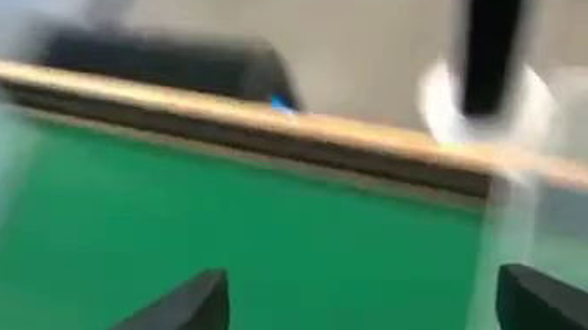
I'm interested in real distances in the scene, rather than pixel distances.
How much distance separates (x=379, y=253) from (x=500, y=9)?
2.431 feet

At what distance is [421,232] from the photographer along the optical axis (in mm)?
382

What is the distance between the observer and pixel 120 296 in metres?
0.41

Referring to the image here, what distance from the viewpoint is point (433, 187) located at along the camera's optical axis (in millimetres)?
394

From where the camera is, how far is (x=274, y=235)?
405 millimetres

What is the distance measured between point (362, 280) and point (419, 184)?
8.1 cm

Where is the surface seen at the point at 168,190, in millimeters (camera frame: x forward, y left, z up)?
(441, 96, -21)

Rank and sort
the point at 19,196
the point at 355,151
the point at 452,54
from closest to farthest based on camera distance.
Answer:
1. the point at 355,151
2. the point at 19,196
3. the point at 452,54

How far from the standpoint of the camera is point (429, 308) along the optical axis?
14.11 inches

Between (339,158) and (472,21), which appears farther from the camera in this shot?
(472,21)

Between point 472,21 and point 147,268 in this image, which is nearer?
point 147,268

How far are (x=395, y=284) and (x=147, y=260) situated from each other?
0.18 meters

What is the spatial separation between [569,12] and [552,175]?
1.24 m

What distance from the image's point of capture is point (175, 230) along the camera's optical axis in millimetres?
424

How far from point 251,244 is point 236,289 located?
34mm

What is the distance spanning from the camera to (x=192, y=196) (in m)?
0.43

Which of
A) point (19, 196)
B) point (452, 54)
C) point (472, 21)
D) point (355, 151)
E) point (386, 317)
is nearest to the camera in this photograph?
point (386, 317)

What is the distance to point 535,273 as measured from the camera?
0.10 m

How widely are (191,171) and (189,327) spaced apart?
36.9 cm

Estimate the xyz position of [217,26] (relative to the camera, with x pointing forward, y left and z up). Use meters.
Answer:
(1.657, 0.218, 0.393)

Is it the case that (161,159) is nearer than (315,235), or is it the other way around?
(315,235)

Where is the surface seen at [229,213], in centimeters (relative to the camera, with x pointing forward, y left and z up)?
(42.1, 4.8, -3.6)

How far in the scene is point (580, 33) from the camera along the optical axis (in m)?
1.39
